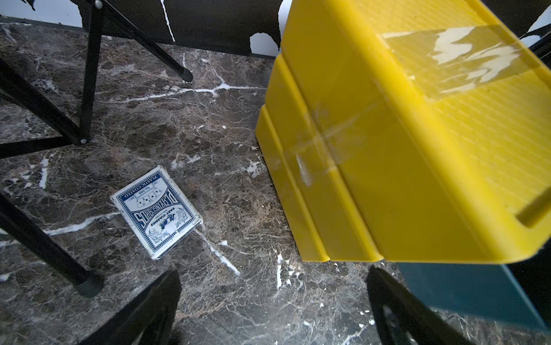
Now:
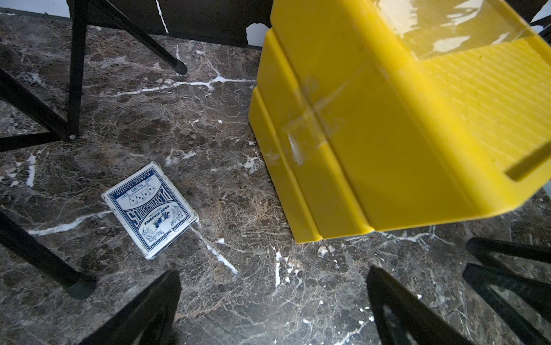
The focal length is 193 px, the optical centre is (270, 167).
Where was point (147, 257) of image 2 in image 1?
[153, 257]
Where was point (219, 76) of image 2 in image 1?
[223, 83]
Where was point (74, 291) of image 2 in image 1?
[83, 289]
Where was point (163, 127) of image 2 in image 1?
[169, 132]
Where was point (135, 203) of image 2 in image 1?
[142, 205]
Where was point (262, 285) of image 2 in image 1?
[263, 286]
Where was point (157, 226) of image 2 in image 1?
[162, 227]
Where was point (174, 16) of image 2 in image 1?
[181, 27]
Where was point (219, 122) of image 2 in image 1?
[223, 127]
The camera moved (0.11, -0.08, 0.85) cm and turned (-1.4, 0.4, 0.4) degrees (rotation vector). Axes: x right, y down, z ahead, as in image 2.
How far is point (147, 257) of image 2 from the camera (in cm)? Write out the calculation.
In image 1: (153, 257)
Lens distortion: small, but non-square pixels can throw off triangulation
Estimated depth ~ 21.2 cm
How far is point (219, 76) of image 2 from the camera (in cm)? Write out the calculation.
In image 1: (223, 83)
Lens distortion: small, but non-square pixels can throw off triangulation
Estimated depth ~ 35.3 cm
